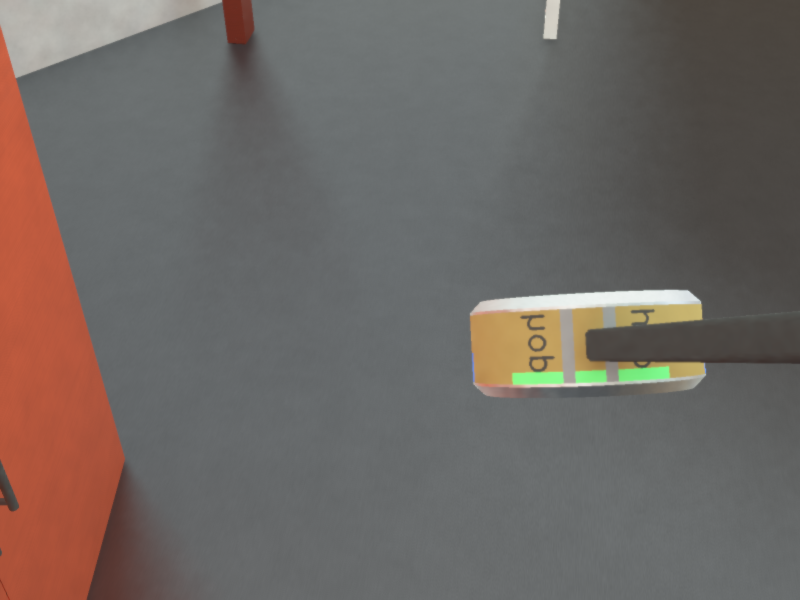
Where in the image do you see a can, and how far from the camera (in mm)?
(555, 345), 328 mm

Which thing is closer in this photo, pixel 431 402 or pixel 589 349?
pixel 589 349

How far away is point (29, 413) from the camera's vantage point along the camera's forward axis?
1179 mm

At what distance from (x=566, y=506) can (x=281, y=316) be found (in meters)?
0.661

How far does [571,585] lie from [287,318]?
745 millimetres

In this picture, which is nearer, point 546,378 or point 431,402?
point 546,378

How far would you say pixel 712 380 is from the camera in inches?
67.22

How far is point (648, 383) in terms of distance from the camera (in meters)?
0.326

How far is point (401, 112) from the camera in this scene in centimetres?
245.2

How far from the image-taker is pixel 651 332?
0.305m

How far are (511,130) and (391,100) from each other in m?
0.333

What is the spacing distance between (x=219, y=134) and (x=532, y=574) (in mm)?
1407

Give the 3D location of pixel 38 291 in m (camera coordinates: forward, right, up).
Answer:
(1.213, -0.449, 0.011)

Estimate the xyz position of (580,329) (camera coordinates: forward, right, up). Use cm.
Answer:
(32.6, 6.0, -1.0)

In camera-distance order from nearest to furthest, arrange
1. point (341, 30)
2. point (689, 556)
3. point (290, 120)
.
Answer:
point (689, 556)
point (290, 120)
point (341, 30)

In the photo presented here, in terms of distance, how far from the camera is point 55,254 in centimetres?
127.4

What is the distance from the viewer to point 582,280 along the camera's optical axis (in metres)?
1.926

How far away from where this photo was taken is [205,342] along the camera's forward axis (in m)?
1.798
